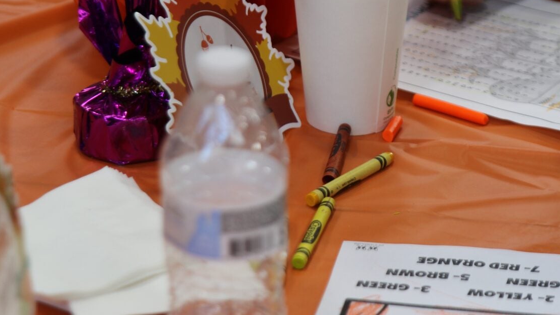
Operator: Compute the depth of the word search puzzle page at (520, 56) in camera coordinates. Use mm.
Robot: around 1019 mm
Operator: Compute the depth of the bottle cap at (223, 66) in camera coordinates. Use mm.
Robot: around 621 mm
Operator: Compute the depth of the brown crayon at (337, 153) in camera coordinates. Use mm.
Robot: around 855 mm
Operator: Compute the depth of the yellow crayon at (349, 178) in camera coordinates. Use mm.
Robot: around 832 mm
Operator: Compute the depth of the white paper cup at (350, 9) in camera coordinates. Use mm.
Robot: around 835 mm
